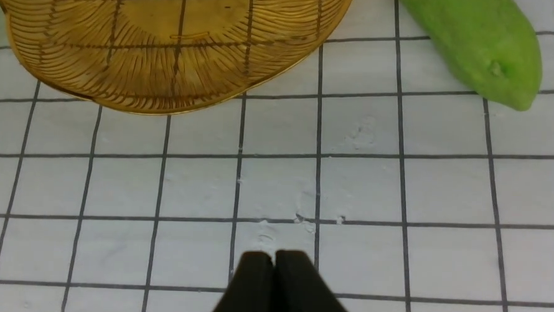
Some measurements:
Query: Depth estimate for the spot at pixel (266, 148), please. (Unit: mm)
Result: It's roughly 345mm from the lens.
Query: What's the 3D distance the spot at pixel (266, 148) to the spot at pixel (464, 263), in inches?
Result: roughly 5.1in
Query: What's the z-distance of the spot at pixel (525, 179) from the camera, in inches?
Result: I'd say 12.6in.
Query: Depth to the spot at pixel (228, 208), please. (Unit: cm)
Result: Estimated at 33.4cm.
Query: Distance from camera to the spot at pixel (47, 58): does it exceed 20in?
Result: no
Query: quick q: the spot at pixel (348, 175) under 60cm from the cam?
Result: yes
